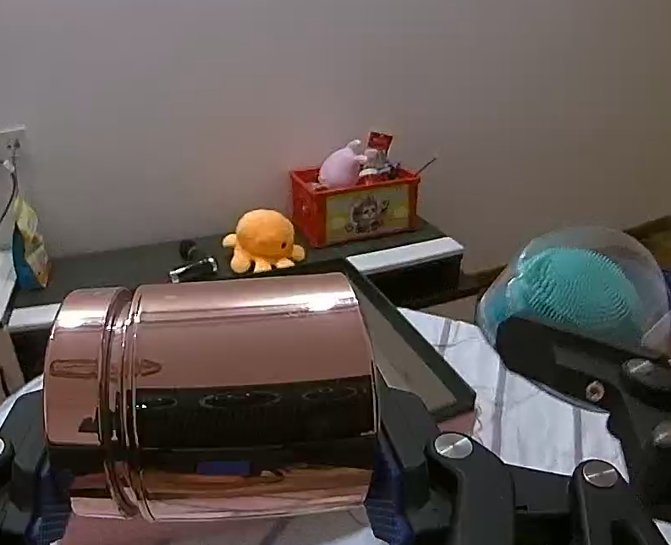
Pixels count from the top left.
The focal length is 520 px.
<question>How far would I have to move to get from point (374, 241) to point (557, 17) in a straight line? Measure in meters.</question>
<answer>1.17 m</answer>
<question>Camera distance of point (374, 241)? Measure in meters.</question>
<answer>1.44 m</answer>
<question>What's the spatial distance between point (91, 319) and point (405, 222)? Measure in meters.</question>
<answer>1.43 m</answer>
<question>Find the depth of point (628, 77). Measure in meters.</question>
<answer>1.96 m</answer>
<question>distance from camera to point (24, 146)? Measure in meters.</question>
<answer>1.18 m</answer>
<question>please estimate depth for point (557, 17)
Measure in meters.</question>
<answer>1.69 m</answer>
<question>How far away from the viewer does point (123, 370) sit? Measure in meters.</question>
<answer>0.08 m</answer>
